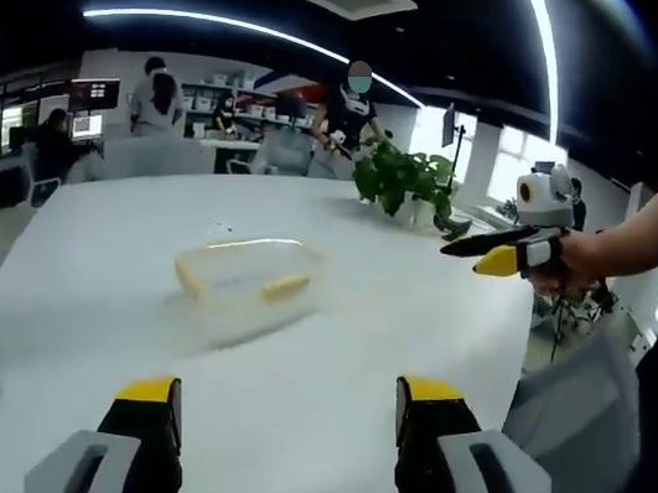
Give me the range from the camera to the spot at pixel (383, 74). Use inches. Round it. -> The depth is 176 in.
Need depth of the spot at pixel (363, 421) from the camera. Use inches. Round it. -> Close to 8 in.
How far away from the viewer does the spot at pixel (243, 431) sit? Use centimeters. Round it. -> 17 cm.
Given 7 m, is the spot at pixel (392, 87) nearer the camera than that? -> yes
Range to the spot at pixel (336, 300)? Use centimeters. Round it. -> I'd say 39 cm.
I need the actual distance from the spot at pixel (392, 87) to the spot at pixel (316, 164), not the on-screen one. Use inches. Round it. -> Straight line: 177 in.
